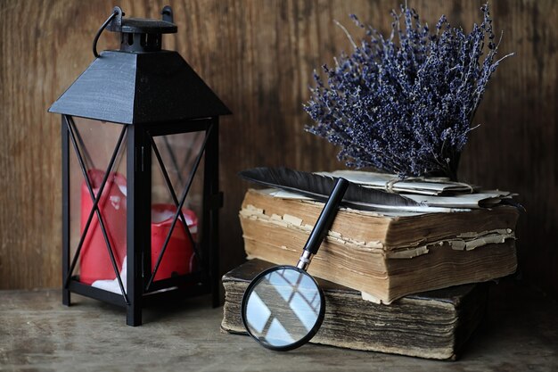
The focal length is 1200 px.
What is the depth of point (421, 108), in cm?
124.9
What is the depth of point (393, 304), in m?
1.194
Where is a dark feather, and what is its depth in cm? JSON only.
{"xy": [324, 188], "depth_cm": 125.2}
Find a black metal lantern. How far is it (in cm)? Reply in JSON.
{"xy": [140, 172], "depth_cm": 124.8}
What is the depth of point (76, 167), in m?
1.321
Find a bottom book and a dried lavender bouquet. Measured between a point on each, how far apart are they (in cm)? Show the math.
Bottom book: pixel (380, 322), depth ~ 120.3 cm
Dried lavender bouquet: pixel (406, 95), depth ~ 127.8 cm
Offset in the image plane ~ 23.6 cm
Depth offset = 127.8 - 120.3 = 7.5 cm
Distance = sqrt(offset in the image plane**2 + depth offset**2) = sqrt(23.6**2 + 7.5**2) = 24.8 cm
